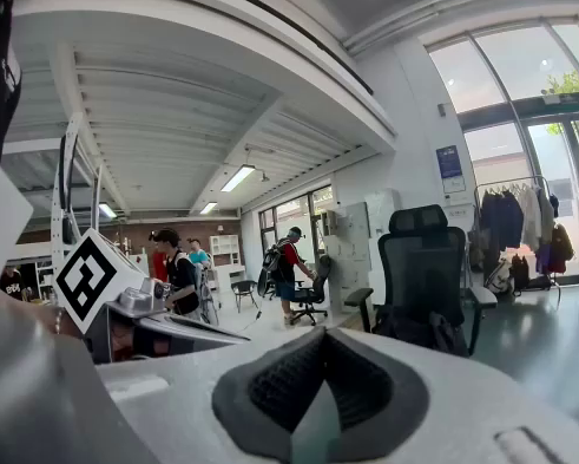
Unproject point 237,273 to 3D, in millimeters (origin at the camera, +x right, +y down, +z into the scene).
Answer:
(-1638, 1270, 5505)

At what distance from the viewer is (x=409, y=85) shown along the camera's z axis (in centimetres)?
201.5

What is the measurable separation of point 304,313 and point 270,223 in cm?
305.9

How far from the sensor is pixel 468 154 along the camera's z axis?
1.52m

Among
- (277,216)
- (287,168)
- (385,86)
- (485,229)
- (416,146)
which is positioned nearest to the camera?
(485,229)

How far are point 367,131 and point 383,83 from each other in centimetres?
156.5

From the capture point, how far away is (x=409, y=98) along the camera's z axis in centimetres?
206.1

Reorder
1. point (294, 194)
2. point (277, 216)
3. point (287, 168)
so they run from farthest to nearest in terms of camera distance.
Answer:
point (277, 216) → point (294, 194) → point (287, 168)

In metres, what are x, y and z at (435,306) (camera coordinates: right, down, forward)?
(0.795, 0.419, 0.734)

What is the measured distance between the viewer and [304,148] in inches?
111.91

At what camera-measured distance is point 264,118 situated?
5.721ft

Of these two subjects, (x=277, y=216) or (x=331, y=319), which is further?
(x=277, y=216)

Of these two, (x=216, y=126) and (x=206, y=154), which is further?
(x=206, y=154)

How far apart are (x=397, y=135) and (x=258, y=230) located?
438.3 centimetres

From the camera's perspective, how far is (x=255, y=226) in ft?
18.16

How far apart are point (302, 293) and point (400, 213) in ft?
6.86

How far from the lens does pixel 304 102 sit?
1522 mm

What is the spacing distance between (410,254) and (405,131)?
240.0 cm

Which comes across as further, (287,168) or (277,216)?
(277,216)

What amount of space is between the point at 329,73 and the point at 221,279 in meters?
5.45

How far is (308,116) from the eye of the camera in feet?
6.71

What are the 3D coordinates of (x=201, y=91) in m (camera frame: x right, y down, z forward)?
(-0.937, -1.385, 1.486)

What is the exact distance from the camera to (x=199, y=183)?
374.3 centimetres
